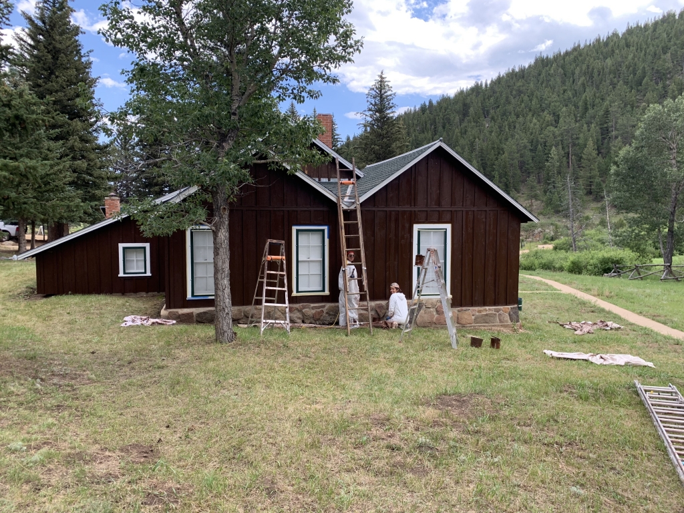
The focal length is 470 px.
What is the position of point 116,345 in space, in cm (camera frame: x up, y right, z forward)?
(-178, -454, 945)

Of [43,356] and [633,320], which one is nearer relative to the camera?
[43,356]

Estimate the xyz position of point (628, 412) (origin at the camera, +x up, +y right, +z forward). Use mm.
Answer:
(-2183, 4016, 6574)

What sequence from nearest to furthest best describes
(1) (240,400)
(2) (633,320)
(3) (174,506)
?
(3) (174,506)
(1) (240,400)
(2) (633,320)

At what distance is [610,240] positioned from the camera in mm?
38719

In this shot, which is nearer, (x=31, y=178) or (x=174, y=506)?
(x=174, y=506)

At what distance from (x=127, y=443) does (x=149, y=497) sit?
1.19m

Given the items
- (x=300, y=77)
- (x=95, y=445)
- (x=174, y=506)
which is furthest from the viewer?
(x=300, y=77)

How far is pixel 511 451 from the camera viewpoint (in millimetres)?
5203

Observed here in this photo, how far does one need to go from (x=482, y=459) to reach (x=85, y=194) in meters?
25.1

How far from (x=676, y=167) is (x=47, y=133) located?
35462mm

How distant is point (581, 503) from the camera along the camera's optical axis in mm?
4270

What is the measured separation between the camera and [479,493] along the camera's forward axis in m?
4.37

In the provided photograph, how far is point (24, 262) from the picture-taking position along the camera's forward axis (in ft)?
73.0

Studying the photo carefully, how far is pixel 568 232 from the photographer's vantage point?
57938 millimetres

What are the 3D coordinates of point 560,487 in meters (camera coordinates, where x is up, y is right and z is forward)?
(-2.23, 2.11, 4.52)

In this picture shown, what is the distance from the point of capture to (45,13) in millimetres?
23422

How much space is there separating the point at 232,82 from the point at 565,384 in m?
8.45

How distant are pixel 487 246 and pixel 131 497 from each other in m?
11.5

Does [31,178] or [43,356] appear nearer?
[31,178]

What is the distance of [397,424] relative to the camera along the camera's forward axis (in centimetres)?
585

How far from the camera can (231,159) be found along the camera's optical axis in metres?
8.81

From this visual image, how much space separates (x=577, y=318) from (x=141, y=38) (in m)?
15.5
